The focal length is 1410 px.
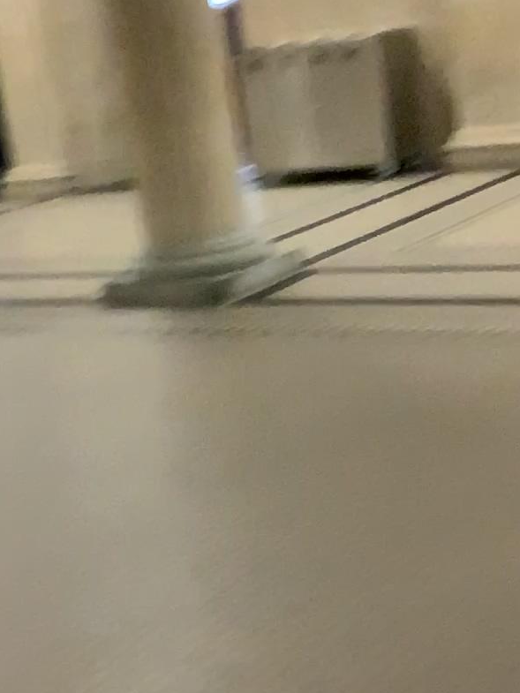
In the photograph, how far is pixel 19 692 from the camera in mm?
3032

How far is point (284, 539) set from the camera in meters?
3.70

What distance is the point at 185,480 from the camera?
14.1 ft

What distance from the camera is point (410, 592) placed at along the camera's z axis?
3259 millimetres

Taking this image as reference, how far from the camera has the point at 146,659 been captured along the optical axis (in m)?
3.11

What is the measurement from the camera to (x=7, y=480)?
14.8 feet
